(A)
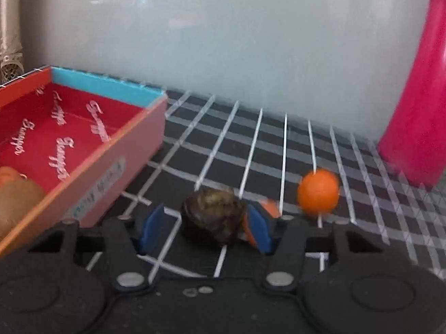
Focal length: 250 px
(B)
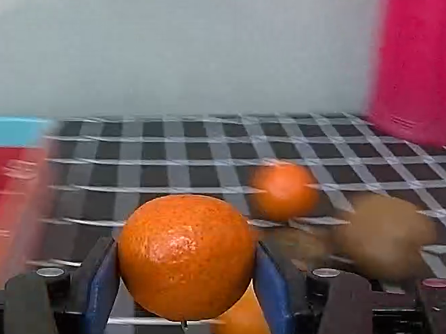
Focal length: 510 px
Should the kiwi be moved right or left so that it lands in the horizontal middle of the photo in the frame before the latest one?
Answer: Right
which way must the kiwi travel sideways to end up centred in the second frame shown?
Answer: Left
